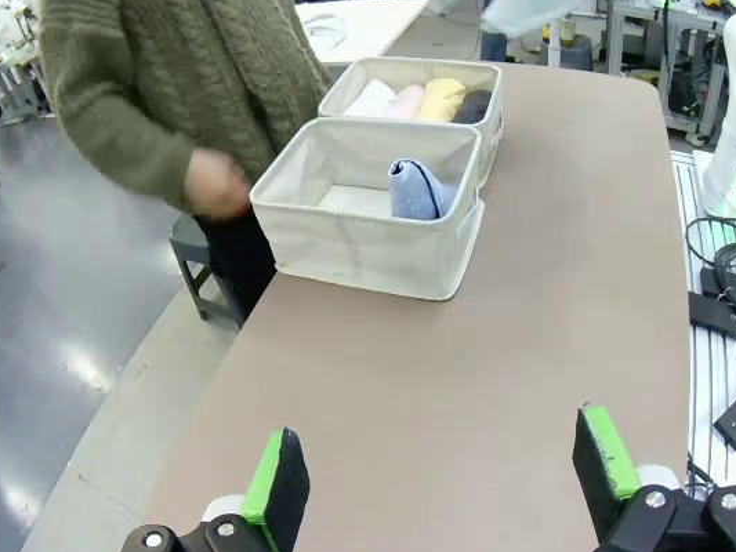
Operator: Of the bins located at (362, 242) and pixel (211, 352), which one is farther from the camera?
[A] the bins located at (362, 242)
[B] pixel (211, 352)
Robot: [B] pixel (211, 352)
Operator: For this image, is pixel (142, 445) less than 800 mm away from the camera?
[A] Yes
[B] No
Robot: [B] No
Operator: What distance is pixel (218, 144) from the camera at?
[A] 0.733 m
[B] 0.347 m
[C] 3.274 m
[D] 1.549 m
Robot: [A] 0.733 m
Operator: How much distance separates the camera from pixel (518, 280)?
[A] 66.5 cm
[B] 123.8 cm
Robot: [A] 66.5 cm
